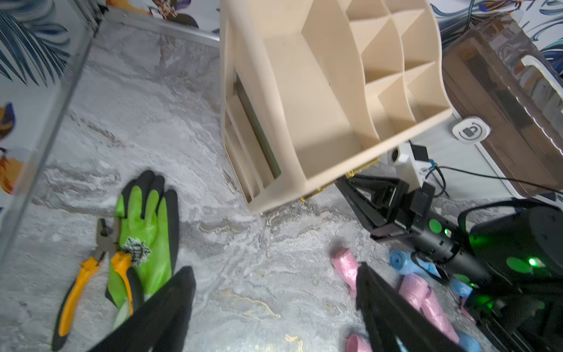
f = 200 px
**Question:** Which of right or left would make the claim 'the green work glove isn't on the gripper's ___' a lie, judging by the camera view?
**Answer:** left

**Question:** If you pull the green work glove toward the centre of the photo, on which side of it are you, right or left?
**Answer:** right

